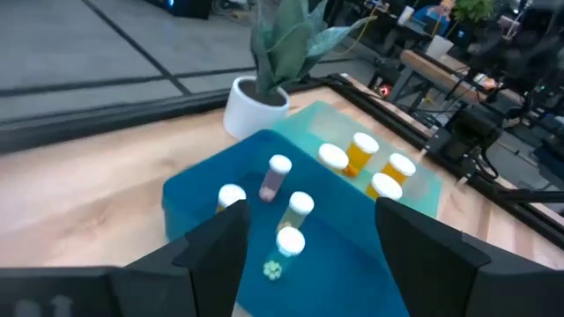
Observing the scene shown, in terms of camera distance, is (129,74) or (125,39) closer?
(129,74)

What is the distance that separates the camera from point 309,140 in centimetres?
54.3

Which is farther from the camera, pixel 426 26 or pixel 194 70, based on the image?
pixel 426 26

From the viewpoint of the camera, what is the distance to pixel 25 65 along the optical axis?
1.74 metres

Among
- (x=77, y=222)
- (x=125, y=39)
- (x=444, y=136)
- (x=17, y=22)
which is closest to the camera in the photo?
(x=77, y=222)

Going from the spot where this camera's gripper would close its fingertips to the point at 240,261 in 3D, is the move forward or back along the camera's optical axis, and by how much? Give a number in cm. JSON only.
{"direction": "back", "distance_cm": 1.8}

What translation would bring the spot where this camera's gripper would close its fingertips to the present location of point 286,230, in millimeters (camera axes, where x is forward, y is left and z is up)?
(169, 8, -48)

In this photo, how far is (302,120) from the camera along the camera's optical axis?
0.51m

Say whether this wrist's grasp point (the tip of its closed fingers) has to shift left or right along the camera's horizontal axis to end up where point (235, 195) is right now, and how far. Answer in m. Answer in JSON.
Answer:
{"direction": "left", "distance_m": 0.060}

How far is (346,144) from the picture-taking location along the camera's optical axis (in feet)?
1.89

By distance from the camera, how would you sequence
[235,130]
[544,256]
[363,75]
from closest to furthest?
1. [235,130]
2. [544,256]
3. [363,75]

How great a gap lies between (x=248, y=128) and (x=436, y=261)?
0.40 m

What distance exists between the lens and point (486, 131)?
24.00 inches

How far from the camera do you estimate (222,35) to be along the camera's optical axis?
11.272 feet

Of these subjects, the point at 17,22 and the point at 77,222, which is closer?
the point at 77,222

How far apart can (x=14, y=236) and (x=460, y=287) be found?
1.117 ft

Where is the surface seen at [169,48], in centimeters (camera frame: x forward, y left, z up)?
(265.9, 107.8, 105.5)

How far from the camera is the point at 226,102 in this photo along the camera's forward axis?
1.672 ft

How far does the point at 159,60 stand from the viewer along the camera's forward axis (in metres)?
2.43

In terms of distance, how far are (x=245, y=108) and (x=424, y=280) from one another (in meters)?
0.38

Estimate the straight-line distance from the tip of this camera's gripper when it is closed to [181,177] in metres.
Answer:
0.20

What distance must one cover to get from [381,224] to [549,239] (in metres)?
0.76

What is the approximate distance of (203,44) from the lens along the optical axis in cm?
302.5

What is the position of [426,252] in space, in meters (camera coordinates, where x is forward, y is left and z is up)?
(0.073, -0.036, -0.023)

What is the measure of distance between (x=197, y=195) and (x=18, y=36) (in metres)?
2.50

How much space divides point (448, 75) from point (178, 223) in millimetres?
2099

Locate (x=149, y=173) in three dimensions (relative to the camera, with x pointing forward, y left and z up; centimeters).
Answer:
(35.5, 16.9, -1.6)
